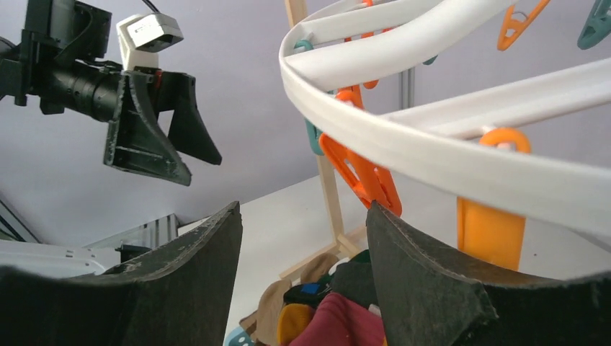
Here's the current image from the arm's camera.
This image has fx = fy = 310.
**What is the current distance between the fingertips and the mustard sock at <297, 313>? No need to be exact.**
Approx. 17 centimeters

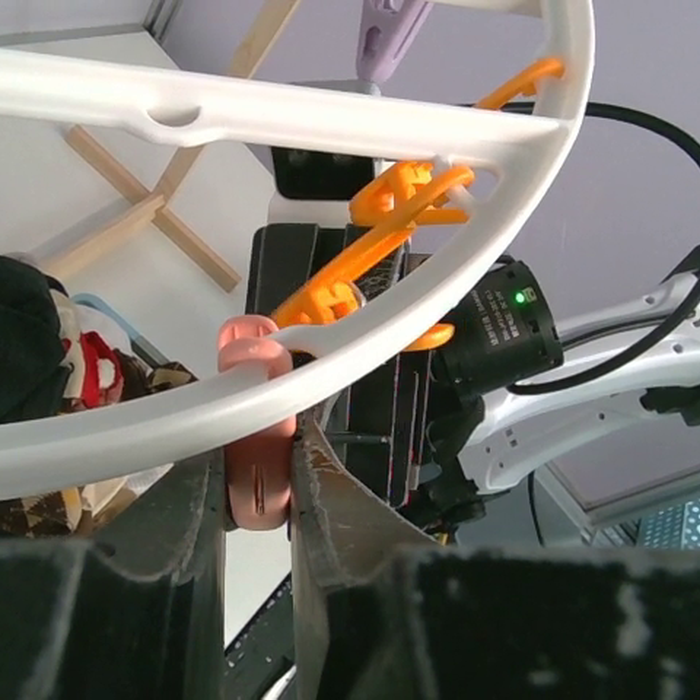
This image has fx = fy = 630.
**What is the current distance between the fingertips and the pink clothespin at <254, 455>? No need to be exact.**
Approx. 3 centimeters

